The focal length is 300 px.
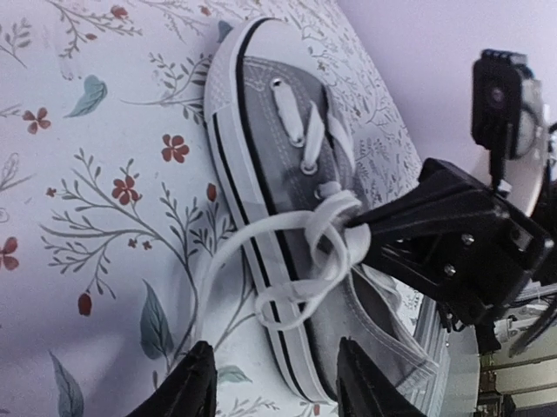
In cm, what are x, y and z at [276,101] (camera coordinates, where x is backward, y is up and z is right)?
(-15.1, 5.5, 0.0)

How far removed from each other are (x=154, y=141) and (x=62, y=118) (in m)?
0.046

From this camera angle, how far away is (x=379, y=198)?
1.049 feet

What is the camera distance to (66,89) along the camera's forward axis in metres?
0.102

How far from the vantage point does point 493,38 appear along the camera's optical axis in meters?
0.420

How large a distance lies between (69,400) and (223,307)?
82 mm

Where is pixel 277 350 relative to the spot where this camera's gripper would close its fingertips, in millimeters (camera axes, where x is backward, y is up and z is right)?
(-44, -22, 0)

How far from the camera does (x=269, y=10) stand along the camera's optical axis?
26.8 cm

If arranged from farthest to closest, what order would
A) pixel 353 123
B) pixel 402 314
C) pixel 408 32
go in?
pixel 408 32 > pixel 353 123 > pixel 402 314

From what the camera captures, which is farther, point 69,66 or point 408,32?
point 408,32

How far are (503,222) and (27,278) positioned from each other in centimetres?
21.4

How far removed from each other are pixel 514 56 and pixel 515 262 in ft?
0.342

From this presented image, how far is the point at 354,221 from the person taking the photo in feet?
0.439

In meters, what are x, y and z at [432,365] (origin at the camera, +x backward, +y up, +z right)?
(-0.126, -0.085, 0.083)

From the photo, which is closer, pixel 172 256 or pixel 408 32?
pixel 172 256

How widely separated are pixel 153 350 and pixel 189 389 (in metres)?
0.046

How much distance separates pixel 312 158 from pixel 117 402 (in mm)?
145

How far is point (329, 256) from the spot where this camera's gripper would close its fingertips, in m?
0.048

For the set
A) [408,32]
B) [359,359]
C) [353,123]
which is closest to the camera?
[359,359]

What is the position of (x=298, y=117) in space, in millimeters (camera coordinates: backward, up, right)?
(-154, 46, 12)

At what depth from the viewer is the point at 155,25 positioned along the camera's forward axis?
149mm

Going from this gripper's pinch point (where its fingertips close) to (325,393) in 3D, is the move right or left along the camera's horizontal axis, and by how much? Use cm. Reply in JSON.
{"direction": "right", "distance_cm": 2.4}

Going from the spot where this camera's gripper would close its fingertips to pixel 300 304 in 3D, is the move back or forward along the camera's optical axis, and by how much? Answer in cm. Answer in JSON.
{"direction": "forward", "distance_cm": 3.7}

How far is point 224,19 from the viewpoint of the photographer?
0.670 feet

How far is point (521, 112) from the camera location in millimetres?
101

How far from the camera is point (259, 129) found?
0.476 feet

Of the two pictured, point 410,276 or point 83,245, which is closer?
point 83,245
